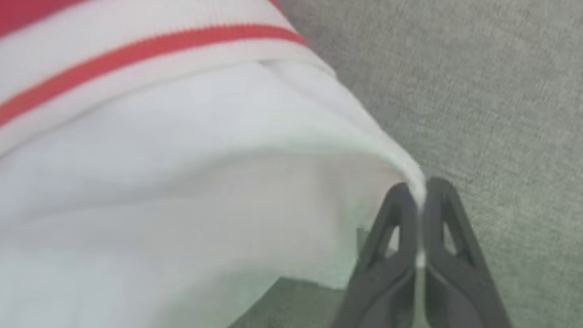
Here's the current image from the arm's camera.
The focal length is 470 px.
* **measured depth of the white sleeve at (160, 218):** 124 mm
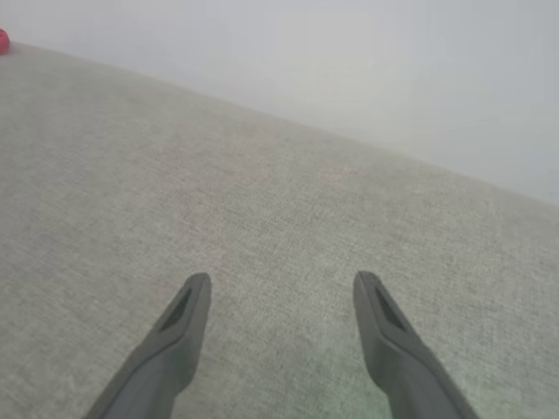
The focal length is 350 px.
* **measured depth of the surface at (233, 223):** 183 mm
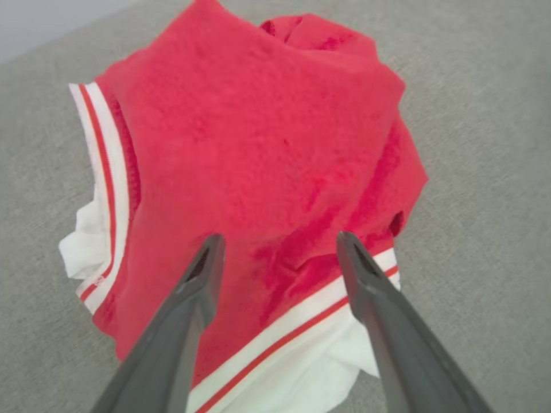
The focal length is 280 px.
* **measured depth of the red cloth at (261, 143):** 130 mm
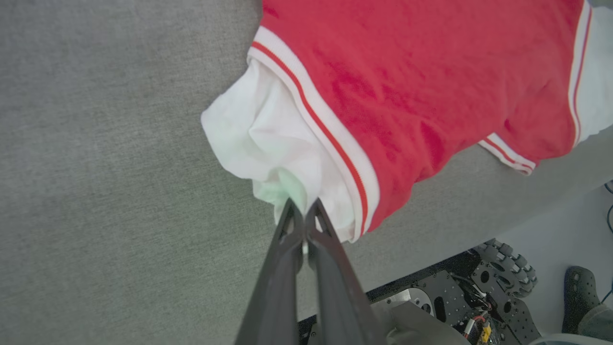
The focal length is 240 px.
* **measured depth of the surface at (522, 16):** 211 mm
